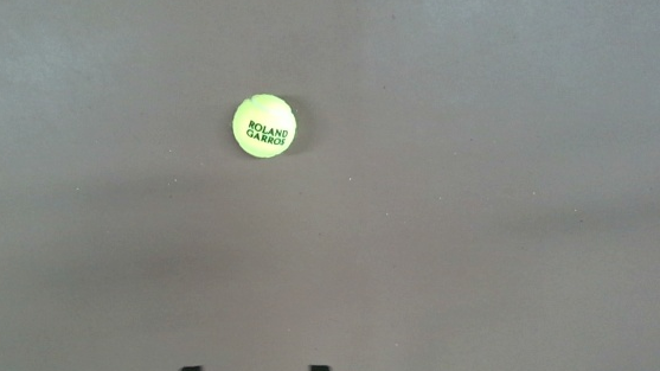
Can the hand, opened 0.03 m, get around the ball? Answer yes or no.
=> No
